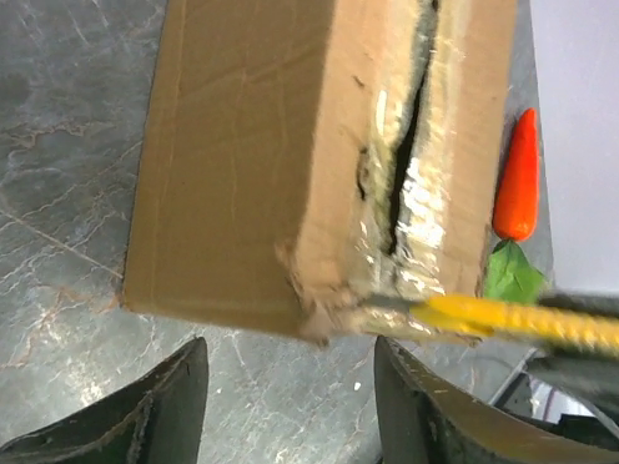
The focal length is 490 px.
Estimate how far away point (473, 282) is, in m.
0.23
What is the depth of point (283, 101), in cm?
16.7
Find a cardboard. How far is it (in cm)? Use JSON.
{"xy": [273, 80], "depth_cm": 17.4}
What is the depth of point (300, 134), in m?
0.16
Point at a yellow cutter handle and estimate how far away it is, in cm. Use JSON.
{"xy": [612, 337], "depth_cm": 13.6}
